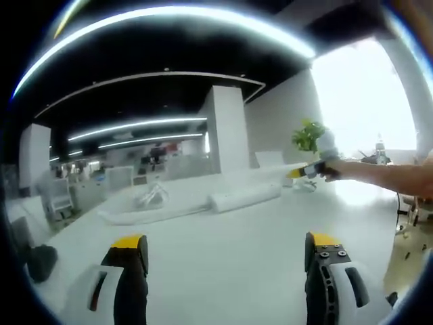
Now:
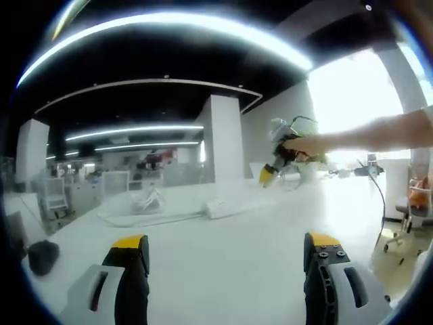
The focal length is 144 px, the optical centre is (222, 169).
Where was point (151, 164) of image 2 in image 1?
[154, 158]
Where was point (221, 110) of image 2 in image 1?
[224, 101]
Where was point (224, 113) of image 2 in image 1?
[227, 103]
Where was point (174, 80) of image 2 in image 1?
[174, 72]
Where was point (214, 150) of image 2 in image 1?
[219, 141]
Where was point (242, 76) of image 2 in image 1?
[244, 66]
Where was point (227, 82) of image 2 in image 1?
[229, 72]
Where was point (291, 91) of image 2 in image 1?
[294, 79]
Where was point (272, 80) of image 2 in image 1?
[274, 69]
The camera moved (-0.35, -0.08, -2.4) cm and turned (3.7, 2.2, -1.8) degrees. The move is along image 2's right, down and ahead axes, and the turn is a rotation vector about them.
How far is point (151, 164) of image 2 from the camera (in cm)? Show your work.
In image 1: (154, 158)
Lens distortion: too large to triangulate
Depth by eye ~ 412.0 cm
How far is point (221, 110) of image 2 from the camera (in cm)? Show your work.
In image 1: (224, 101)
Lens distortion: too large to triangulate
Depth by eye ~ 325.6 cm
